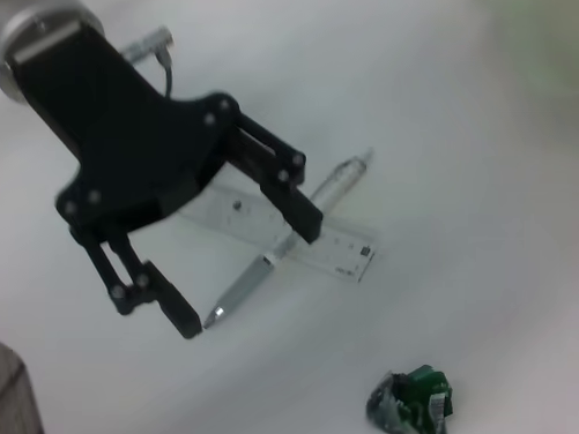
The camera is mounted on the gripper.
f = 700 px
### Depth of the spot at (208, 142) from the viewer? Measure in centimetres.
around 30.3 centimetres

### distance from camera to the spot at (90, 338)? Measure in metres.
around 0.450 metres

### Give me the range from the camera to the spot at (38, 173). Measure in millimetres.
around 534 millimetres

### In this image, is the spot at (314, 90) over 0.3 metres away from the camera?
yep

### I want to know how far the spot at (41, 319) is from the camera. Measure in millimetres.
around 471 millimetres

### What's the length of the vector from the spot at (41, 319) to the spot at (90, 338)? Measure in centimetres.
around 4.6 centimetres

